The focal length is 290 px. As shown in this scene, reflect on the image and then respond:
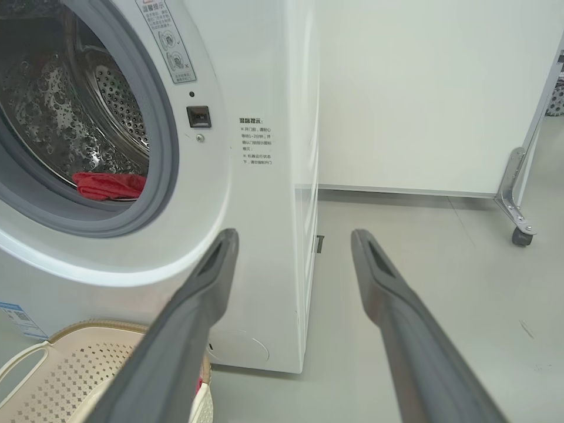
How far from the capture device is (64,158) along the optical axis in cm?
48.8

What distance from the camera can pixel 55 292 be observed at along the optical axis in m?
0.441

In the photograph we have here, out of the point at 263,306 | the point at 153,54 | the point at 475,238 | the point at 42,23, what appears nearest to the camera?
the point at 153,54

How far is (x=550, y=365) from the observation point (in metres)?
0.487

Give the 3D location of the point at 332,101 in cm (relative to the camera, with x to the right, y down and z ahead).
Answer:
(14.0, -30.3, 79.7)

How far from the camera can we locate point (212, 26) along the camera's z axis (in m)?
0.215

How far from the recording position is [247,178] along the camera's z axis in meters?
0.282

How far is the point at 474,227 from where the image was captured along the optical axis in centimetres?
83.5

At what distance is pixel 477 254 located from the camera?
73.7 centimetres

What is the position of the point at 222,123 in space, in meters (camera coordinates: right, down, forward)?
(-0.054, -0.081, 0.265)

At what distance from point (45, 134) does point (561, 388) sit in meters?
0.965

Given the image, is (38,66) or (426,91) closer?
(38,66)

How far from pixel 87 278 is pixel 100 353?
0.146 metres

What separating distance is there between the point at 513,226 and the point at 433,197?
237 millimetres

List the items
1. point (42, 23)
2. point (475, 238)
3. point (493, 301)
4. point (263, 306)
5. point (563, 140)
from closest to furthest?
1. point (263, 306)
2. point (42, 23)
3. point (493, 301)
4. point (475, 238)
5. point (563, 140)

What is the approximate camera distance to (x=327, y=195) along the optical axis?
1017 millimetres

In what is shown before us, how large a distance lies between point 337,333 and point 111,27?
1.868ft

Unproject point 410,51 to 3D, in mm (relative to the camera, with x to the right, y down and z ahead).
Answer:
(312, -391, 694)

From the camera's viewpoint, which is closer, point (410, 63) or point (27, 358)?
point (27, 358)

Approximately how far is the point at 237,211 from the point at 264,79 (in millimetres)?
133

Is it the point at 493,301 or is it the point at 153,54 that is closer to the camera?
the point at 153,54

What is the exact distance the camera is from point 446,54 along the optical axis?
2.243 feet

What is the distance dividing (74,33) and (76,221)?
41.1cm
